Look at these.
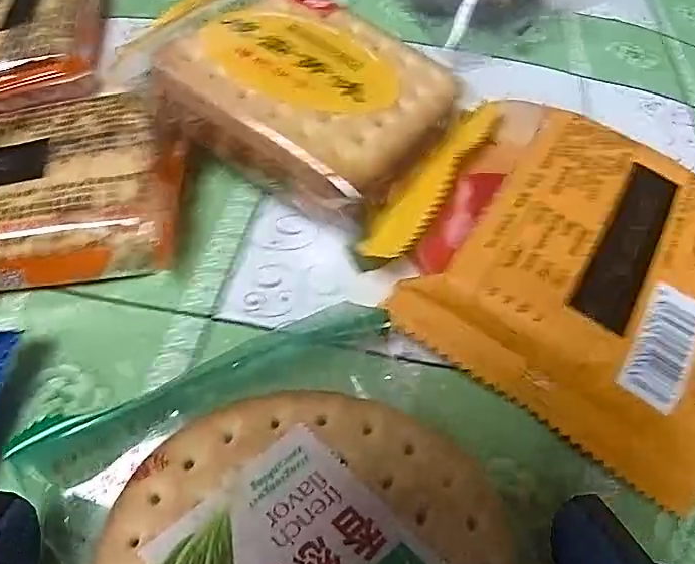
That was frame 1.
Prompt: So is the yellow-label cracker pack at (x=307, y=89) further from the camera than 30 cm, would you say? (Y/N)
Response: N

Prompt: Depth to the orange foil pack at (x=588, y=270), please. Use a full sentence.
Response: The camera sees the orange foil pack at (x=588, y=270) at a depth of 13.1 cm.

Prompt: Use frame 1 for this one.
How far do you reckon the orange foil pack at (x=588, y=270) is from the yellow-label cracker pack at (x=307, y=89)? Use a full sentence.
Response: As the crow flies, the orange foil pack at (x=588, y=270) to the yellow-label cracker pack at (x=307, y=89) is 8.2 cm.

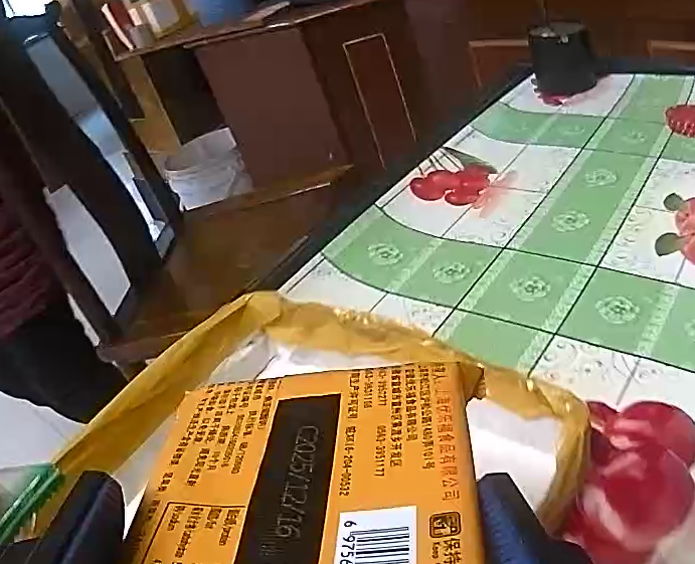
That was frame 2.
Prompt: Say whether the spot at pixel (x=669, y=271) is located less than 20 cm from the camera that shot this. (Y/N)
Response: N

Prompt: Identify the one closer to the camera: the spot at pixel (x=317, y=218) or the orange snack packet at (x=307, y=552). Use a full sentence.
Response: Of the two, the spot at pixel (x=317, y=218) and the orange snack packet at (x=307, y=552), the one nearest the camera is the orange snack packet at (x=307, y=552).

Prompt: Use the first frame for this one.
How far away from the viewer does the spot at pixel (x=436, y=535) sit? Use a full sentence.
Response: The photo places the spot at pixel (x=436, y=535) at a depth of 9.5 cm.

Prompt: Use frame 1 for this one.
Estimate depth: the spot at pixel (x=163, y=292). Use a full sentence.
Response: From the lens, the spot at pixel (x=163, y=292) is about 14.6 cm away.

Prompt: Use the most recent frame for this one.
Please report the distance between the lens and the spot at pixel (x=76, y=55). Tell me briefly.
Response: The depth of the spot at pixel (x=76, y=55) is 99.8 cm.

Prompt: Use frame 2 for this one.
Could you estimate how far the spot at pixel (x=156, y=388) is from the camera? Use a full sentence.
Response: The photo places the spot at pixel (x=156, y=388) at a depth of 27.7 cm.

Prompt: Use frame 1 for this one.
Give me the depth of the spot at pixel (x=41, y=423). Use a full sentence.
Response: From the lens, the spot at pixel (x=41, y=423) is about 12.1 cm away.

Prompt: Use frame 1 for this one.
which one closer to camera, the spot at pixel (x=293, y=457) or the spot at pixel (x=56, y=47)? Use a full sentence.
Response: Weighing the spot at pixel (x=293, y=457) against the spot at pixel (x=56, y=47) for camera distance, the nearer is the spot at pixel (x=293, y=457).

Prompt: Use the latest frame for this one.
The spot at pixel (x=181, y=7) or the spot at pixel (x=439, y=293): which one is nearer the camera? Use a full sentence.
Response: Measured from the camera, the closer of the spot at pixel (x=181, y=7) and the spot at pixel (x=439, y=293) is the spot at pixel (x=439, y=293).

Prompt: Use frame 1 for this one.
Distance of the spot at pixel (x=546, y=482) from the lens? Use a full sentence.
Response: In camera coordinates, the spot at pixel (x=546, y=482) has a depth of 11.9 cm.

